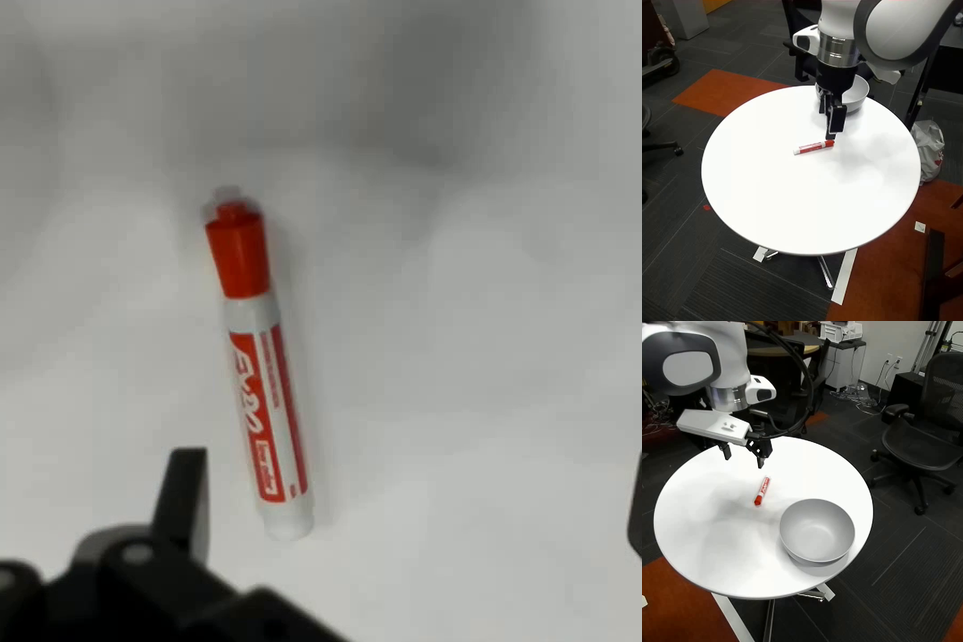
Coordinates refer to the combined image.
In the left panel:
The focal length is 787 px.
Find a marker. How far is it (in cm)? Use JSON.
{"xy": [265, 399], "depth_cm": 26.4}
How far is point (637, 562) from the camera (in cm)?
31.2
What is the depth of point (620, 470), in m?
0.29
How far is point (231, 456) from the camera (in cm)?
29.2
